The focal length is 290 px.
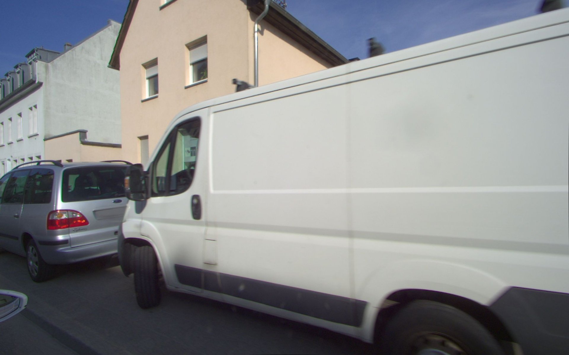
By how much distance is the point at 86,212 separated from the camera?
4137mm

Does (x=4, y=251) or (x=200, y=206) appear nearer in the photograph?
(x=200, y=206)

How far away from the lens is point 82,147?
15.2 metres

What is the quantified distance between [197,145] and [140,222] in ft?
3.89

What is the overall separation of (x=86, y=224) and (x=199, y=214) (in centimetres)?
285

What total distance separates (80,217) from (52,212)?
32 cm

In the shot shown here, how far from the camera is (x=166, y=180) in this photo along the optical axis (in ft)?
9.86

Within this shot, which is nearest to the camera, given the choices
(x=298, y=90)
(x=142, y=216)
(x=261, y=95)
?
(x=298, y=90)

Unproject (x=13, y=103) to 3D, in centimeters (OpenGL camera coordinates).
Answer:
(-2139, 599, -2292)

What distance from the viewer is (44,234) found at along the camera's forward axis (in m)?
3.99

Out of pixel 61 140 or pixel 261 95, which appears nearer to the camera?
pixel 261 95

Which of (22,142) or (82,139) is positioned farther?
(22,142)

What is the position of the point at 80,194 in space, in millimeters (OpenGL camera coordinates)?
(-2874, -152, -4097)

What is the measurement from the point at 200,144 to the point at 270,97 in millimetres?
799

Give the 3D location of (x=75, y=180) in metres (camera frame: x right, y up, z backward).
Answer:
(-2.94, 0.03, -4.09)

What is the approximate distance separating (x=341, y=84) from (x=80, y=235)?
160 inches

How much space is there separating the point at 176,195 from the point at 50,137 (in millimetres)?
21049

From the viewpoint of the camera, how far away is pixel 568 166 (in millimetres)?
1334

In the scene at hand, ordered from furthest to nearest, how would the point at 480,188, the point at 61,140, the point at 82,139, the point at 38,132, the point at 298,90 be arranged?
1. the point at 38,132
2. the point at 61,140
3. the point at 82,139
4. the point at 298,90
5. the point at 480,188

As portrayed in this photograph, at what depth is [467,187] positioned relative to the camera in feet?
5.04

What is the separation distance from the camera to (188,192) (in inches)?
107

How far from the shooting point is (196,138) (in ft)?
8.50

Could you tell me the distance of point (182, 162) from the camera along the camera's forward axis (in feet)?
8.52
